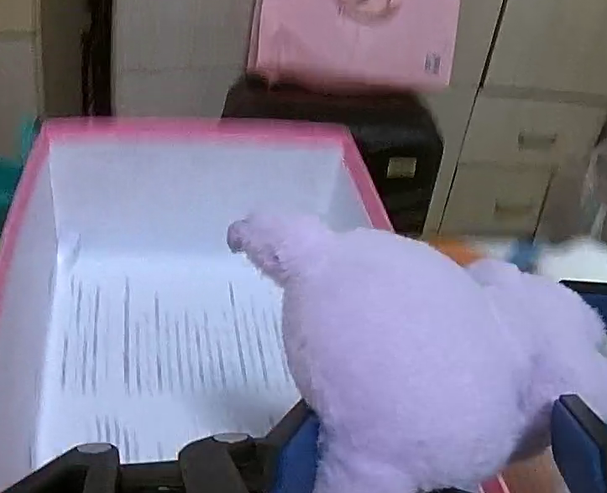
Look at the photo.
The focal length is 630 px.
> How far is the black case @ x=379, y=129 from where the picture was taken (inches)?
approximately 38.0 in
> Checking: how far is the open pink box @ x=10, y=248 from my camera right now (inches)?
approximately 11.7 in
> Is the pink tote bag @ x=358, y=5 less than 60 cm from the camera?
no
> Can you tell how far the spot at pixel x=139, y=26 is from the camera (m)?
approximately 1.001 m
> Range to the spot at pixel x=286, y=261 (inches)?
approximately 6.3 in
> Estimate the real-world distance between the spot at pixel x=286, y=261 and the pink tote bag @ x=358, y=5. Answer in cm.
approximately 85.7 cm
